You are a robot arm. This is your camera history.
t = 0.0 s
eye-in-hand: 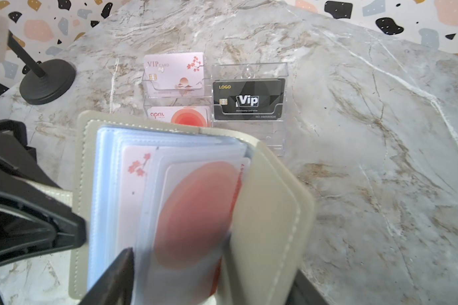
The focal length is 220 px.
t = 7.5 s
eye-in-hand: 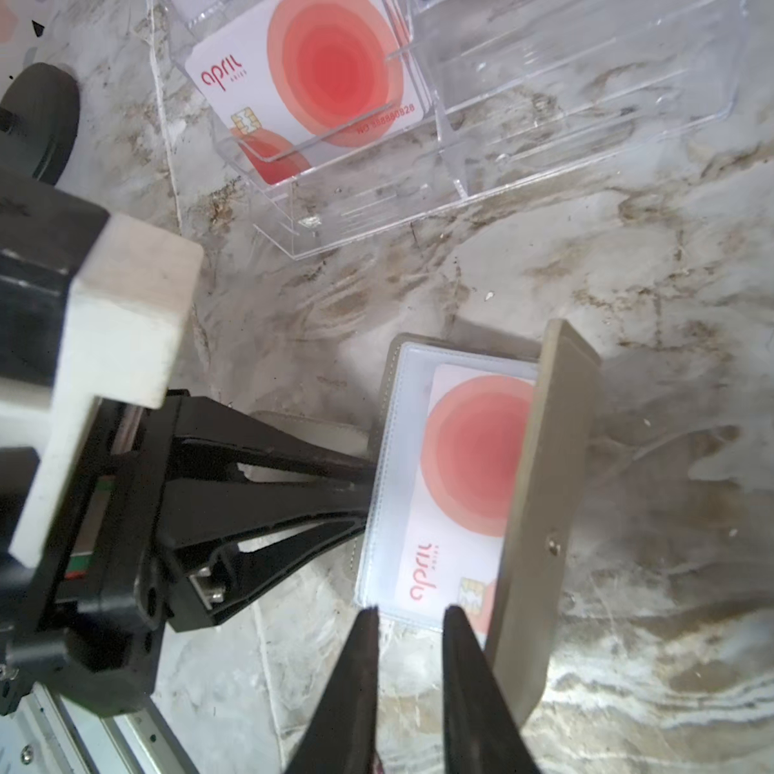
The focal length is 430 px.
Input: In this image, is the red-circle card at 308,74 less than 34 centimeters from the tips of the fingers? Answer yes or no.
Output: yes
